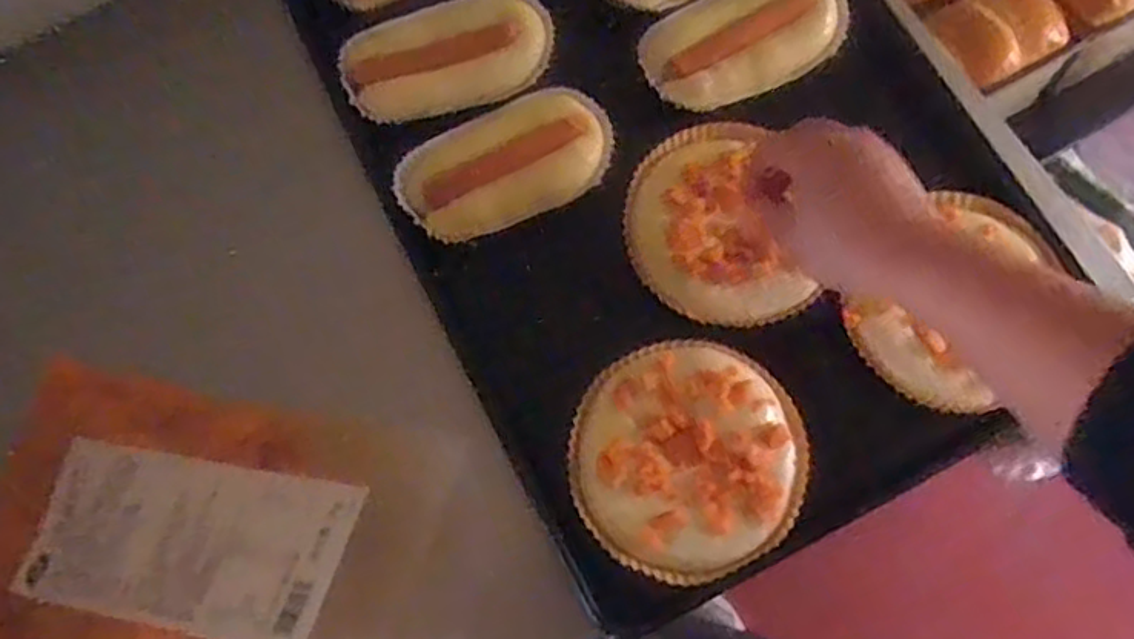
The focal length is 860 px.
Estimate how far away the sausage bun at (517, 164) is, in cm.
61.5
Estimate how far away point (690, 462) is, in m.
0.542
